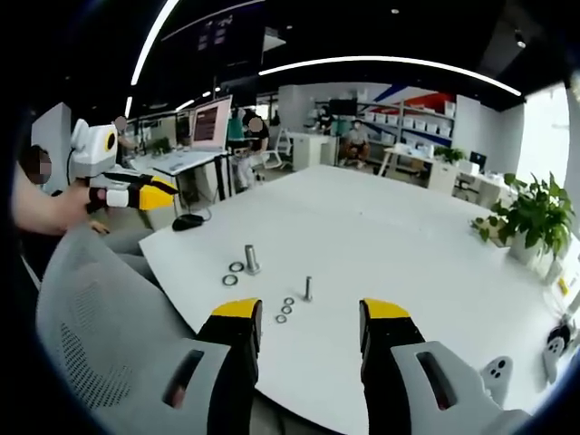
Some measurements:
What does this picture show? A wide-angle view over a gripper's two yellow-tipped jaws shows a white table with two upright metal bolts and several small rings on it, in a room with desks, plants and people.
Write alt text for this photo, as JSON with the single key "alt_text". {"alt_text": "Fisheye view of a gripper with yellow tips facing bolts and small metal rings on a white table in an office"}
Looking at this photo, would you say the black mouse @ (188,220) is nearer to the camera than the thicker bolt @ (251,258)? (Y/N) N.
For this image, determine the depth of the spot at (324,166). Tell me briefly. Depth: 130.4 cm.
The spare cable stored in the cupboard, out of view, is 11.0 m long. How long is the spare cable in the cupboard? 11.0 m
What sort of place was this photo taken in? An open-plan office or lab
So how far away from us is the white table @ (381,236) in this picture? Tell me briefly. It's roughly 52.9 cm from the lens.
